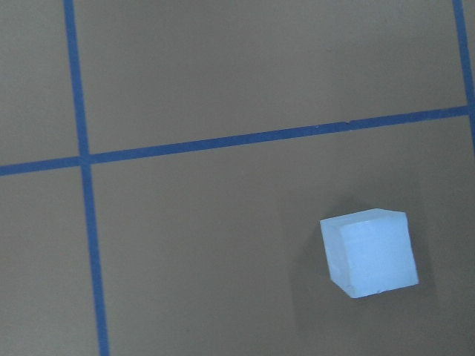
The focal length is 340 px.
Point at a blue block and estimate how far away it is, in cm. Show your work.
Pixel: (369, 257)
Opposite edges: (327, 260), (410, 244)
Size in the image = sqrt((410 - 327)^2 + (260 - 244)^2) = 85 px
Physical size ≈ 8.0 cm
Distance = focal length * physical size / size in the image = 340 * 8.0 / 85 = 32.0 cm
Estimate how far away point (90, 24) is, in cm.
34.8
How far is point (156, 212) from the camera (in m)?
0.349
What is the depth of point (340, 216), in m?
0.353
